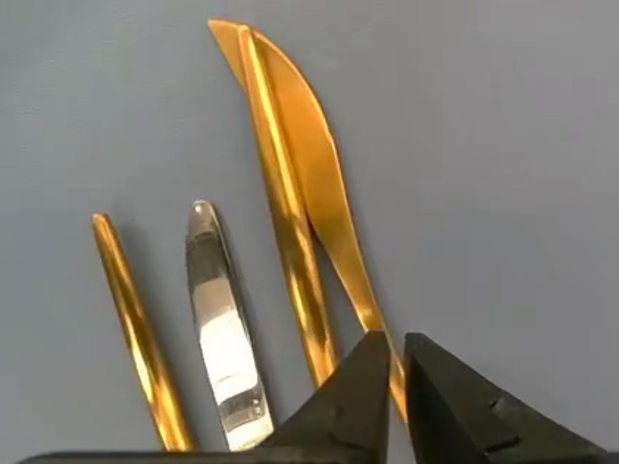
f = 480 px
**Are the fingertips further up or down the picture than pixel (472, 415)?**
up

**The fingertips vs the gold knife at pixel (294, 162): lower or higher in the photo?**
lower

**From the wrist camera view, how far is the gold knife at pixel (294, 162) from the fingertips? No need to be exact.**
about 2 inches

